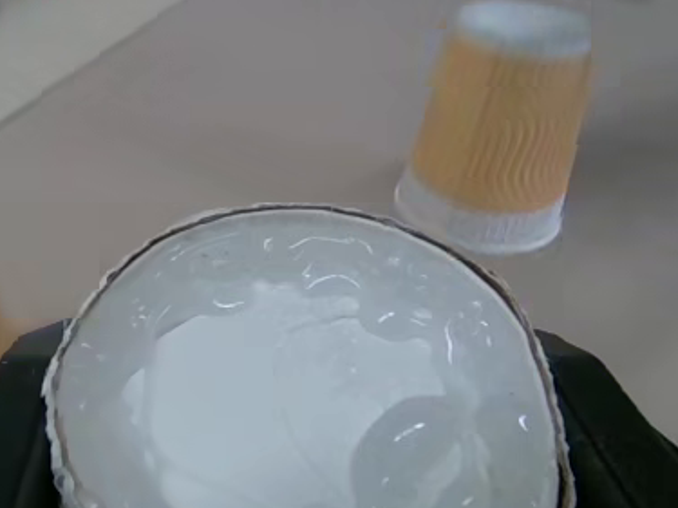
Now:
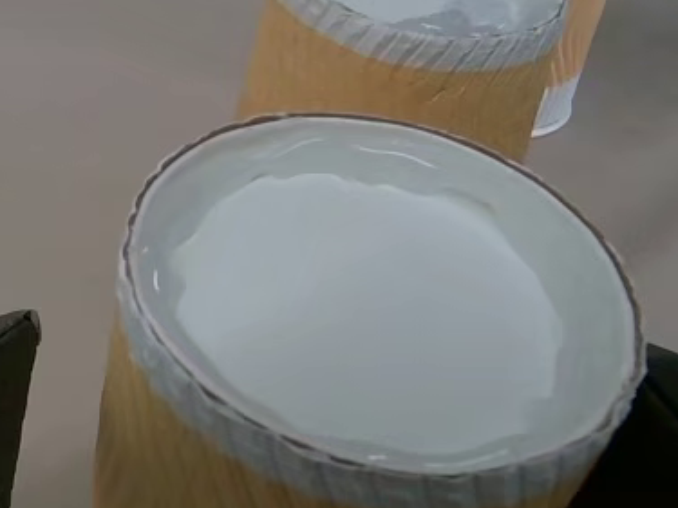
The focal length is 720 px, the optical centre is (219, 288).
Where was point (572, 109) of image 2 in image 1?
[560, 226]
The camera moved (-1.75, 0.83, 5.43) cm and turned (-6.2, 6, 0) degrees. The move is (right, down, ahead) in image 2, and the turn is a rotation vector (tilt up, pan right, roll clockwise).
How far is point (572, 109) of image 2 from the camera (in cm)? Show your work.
In image 1: (560, 226)
Lens distortion: small
Without the rotation = (560, 226) rotated by (6.2, -6, 0) degrees = (476, 151)
Shift in x = 476 - 572 = -96 px
Pixels from centre = 476 - 219 = 257 px
Depth = (focal length * move right - pixels from centre * move ahead) / shift = (720 * (-1.75) - 257 * 5.43) / (-96) = (-1260 - 1395.51) / (-96) = -2655.51 / (-96) = 27.7 cm
